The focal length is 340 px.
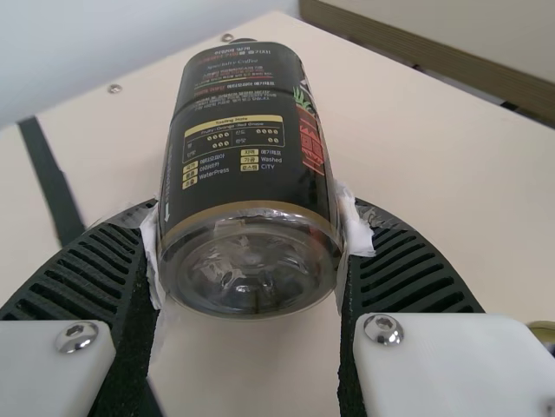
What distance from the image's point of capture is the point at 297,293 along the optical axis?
10.7cm

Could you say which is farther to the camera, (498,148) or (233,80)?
(498,148)

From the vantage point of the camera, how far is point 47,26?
13.20 inches

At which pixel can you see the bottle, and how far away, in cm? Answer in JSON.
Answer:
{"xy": [247, 148], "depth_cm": 10.1}

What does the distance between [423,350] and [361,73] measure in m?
0.293

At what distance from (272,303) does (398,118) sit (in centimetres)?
20.6

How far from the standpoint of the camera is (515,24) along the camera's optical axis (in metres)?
0.310

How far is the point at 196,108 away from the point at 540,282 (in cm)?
18.5

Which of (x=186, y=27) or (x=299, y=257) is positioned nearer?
(x=299, y=257)

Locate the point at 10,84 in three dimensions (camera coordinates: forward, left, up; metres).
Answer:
(0.343, 0.273, 0.126)

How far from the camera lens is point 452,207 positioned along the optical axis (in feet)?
0.673

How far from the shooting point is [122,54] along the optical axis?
0.387 m

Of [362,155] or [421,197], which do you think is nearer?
[421,197]

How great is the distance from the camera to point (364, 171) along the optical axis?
23.1 cm

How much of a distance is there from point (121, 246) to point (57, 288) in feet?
0.064

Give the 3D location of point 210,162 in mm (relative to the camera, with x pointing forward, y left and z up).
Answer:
(100, 20, 13)

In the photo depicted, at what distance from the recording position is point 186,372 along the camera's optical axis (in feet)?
0.533

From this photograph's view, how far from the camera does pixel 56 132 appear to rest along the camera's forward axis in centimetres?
30.3
